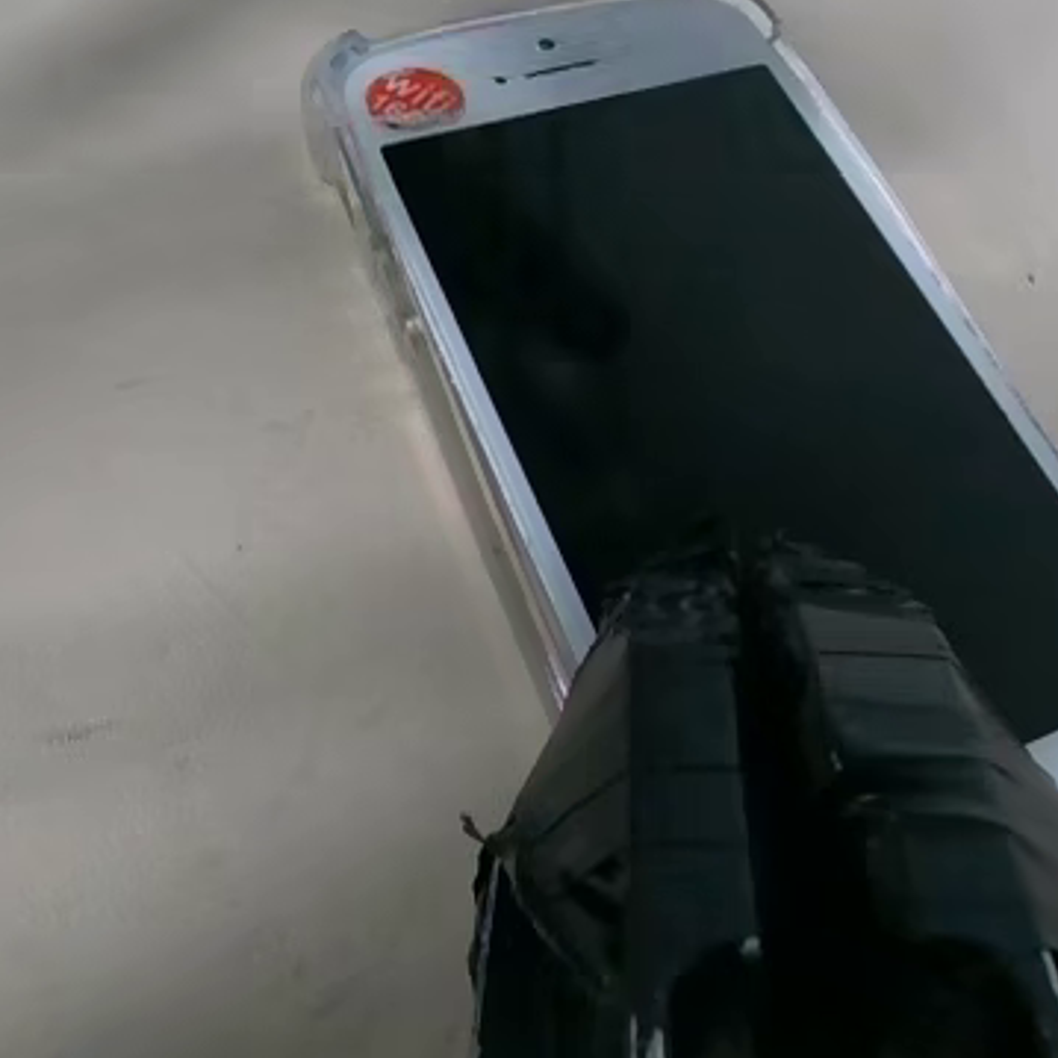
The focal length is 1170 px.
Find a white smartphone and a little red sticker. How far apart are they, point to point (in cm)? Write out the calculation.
White smartphone: at (667, 163), depth: about 13.1 cm
Little red sticker: at (411, 98), depth: about 13.1 cm
Gap in the image plane: about 3.0 cm
Depth gap = 13.1 - 13.1 = 0.0 cm
Total distance = sqrt(gap in the image plane^2 + depth gap^2) = sqrt(3.0^2 + 0.0^2) = 3.0 cm
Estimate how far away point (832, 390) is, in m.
0.120
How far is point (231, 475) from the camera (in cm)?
11.3
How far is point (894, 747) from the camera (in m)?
0.064
